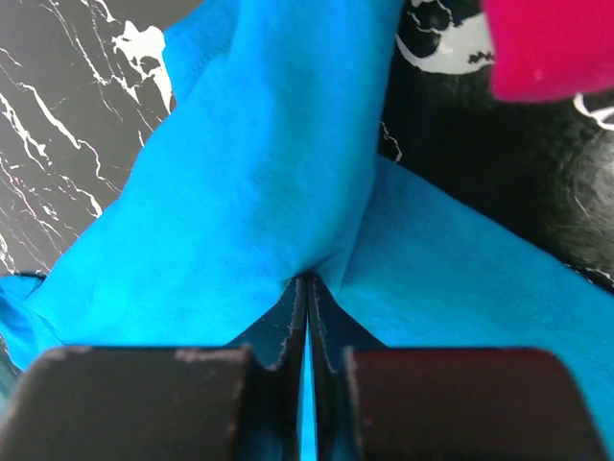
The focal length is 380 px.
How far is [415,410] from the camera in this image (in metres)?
0.031

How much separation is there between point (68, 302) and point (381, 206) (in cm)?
28.4

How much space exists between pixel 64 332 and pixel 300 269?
0.291 meters

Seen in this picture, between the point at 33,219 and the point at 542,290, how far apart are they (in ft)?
1.221

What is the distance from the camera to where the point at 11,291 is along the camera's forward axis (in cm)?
39.5

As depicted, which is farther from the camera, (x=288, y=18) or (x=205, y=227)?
(x=205, y=227)

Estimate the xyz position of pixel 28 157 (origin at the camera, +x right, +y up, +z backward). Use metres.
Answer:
(-0.210, 0.057, -0.277)

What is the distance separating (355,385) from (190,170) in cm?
14.4

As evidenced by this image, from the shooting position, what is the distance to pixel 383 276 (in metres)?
0.141

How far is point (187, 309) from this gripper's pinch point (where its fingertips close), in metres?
0.091

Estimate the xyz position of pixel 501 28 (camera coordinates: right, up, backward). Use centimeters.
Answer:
(2.6, 2.8, -5.1)

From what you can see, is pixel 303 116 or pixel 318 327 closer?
pixel 318 327

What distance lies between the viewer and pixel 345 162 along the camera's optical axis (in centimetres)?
11.6

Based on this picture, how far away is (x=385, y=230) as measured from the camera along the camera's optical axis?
0.439 ft

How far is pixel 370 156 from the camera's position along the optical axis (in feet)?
0.386

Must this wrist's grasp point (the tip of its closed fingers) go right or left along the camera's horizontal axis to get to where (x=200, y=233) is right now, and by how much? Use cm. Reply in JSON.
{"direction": "left", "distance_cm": 4.9}

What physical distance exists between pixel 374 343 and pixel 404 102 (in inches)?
2.89

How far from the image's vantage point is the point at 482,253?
0.119 metres

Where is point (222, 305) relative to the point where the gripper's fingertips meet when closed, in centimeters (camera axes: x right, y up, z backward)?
(-4.2, -1.6, -3.5)

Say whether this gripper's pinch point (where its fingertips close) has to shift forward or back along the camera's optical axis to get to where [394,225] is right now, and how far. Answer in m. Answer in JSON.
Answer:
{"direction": "back", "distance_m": 0.018}

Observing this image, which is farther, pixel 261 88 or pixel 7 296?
pixel 7 296

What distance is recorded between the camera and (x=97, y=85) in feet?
0.647

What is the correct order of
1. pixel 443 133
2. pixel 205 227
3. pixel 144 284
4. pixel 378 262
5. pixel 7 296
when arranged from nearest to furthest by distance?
pixel 443 133 < pixel 378 262 < pixel 205 227 < pixel 144 284 < pixel 7 296

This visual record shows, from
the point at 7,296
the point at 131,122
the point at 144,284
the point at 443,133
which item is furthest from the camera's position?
the point at 7,296

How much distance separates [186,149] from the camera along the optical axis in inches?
6.09

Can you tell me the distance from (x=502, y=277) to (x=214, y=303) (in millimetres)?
131

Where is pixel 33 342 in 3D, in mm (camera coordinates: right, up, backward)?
(-307, -119, -411)
